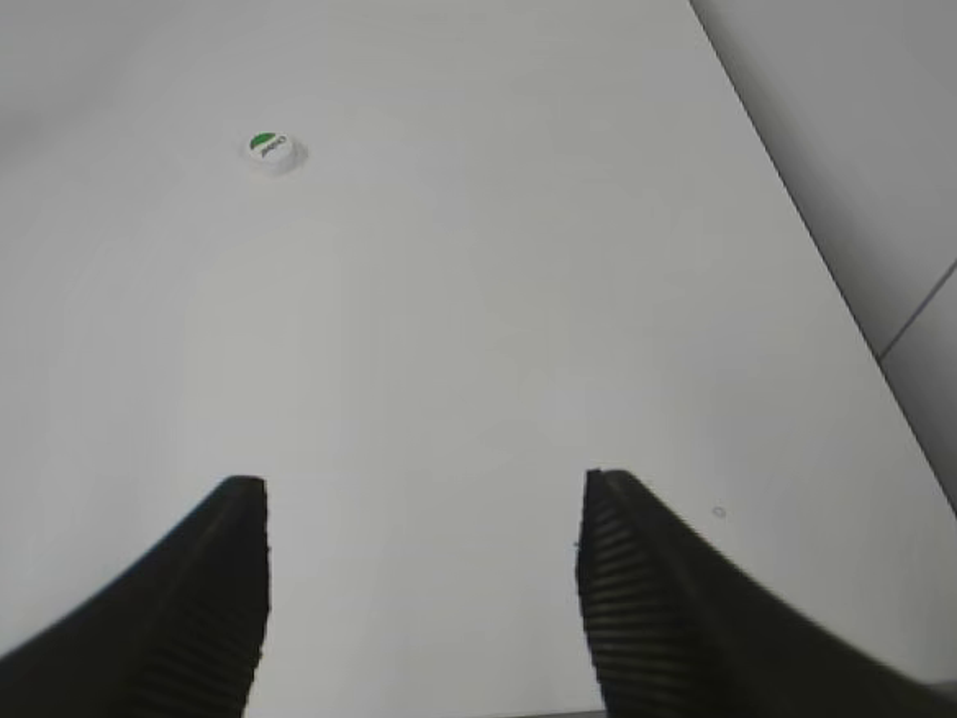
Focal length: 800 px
Where is the cap seen at (271,149) left-right relative to the gripper fingers, and how far in mm?
Left 92 millimeters.
Is the cap seen at (271,149) still farther away than 700 millimeters along the line the tool tip is pointing?
No.
